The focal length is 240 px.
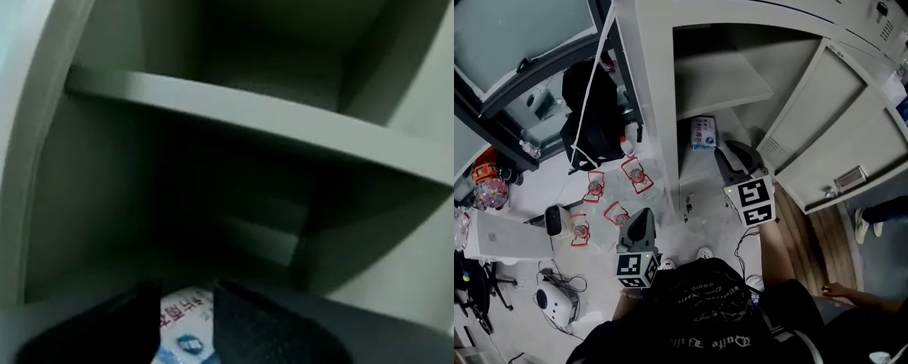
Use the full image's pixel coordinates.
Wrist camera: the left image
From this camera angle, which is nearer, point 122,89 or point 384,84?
point 122,89

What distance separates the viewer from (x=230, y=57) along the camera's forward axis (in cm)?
48.3

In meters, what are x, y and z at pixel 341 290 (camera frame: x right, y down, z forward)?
(0.126, 0.119, 0.250)

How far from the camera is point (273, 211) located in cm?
49.7

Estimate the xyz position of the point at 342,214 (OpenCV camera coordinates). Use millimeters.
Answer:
(154, 44, 315)

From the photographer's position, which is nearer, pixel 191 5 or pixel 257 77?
pixel 191 5

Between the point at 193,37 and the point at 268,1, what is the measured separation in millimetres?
145

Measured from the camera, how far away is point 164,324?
0.617ft

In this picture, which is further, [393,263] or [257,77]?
[257,77]

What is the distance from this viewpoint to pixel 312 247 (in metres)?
0.40

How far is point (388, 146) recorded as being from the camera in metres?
0.14

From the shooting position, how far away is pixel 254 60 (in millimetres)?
478

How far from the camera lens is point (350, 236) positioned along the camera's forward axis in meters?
0.27

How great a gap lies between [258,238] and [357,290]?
29.1 cm

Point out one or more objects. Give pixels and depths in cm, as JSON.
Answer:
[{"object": "packet", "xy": [190, 340], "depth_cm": 18.2}]

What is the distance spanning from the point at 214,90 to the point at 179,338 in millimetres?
191

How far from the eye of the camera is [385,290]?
175 mm

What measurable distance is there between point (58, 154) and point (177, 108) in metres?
0.12
